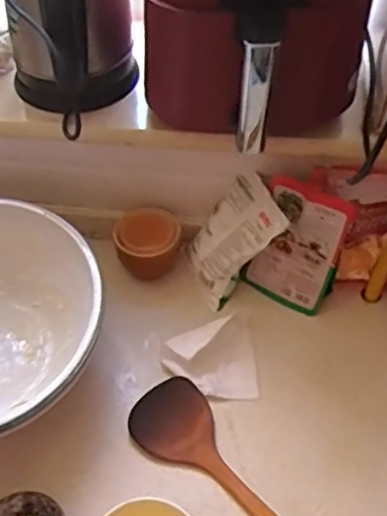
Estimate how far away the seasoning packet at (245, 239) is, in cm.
83.6
